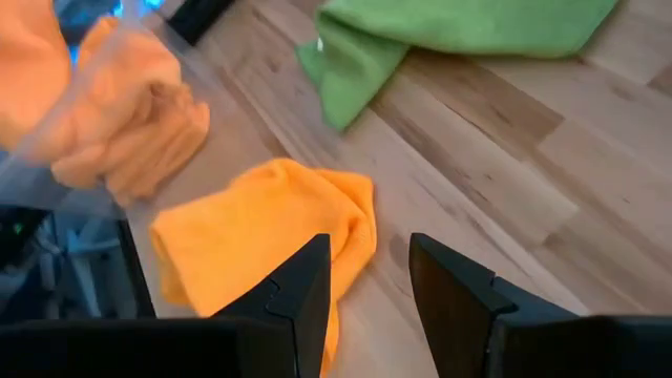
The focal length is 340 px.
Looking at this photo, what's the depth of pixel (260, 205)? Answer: approximately 30.8 cm
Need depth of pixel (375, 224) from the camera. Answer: approximately 28.4 cm
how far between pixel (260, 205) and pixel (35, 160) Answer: approximately 22.1 cm
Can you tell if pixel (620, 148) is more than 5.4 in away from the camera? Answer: yes
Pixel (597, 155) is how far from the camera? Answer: approximately 22.6 cm
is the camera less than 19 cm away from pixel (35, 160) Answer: no
